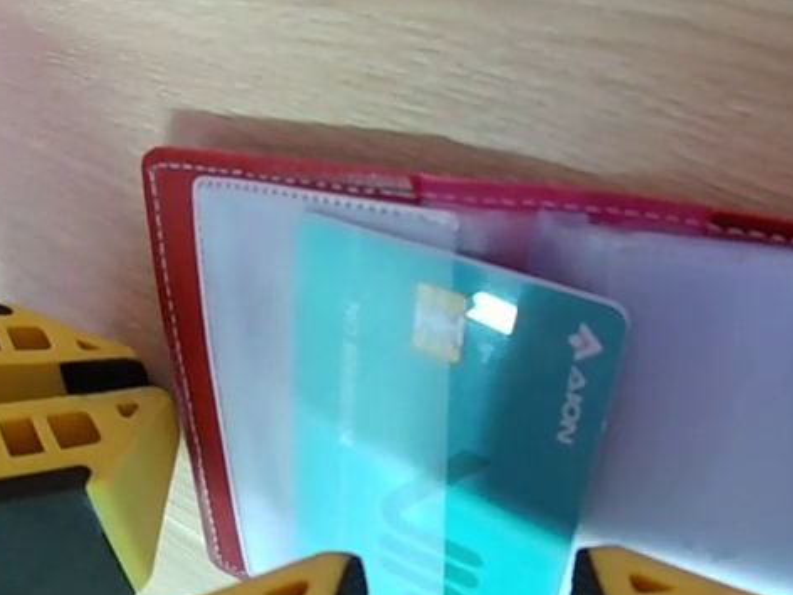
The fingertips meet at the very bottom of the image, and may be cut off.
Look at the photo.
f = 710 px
Along the approach direction, how far is the teal credit card at pixel x=454, y=441 past the fingertips? About 0.022m.
Relative to the gripper's current aim, how far over and up or down is the teal credit card at pixel x=454, y=441? Shift 0.003m to the left and 0.007m up.
